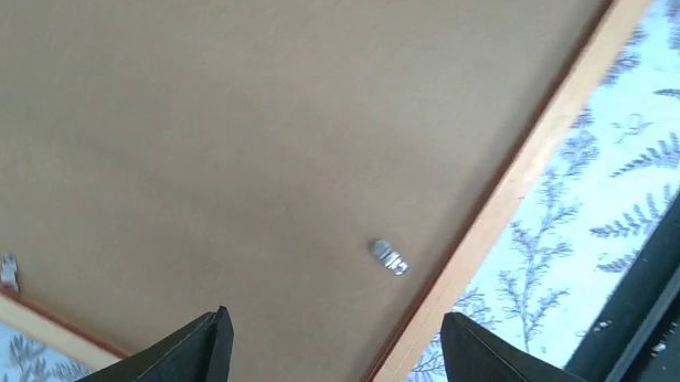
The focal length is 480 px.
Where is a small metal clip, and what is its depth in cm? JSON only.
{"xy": [384, 253], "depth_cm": 23.9}
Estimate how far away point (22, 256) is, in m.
0.250
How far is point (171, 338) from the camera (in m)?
0.116
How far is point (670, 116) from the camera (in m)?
0.228
